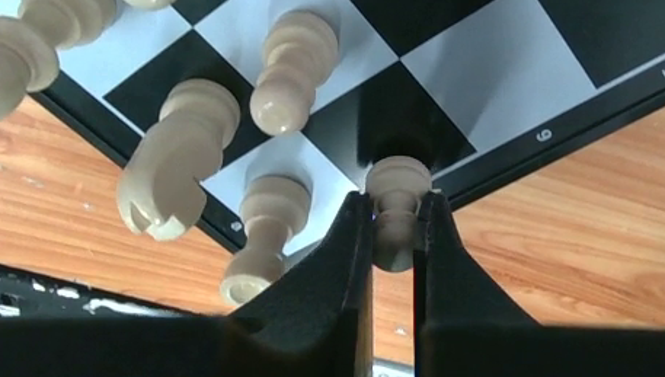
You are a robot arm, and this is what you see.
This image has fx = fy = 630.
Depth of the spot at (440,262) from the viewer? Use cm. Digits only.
9.8

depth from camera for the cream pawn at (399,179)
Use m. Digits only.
0.142

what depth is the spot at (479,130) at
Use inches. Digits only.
5.7

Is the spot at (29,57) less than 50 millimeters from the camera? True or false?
false

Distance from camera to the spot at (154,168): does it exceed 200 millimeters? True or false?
false

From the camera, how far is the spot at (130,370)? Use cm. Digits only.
3.5

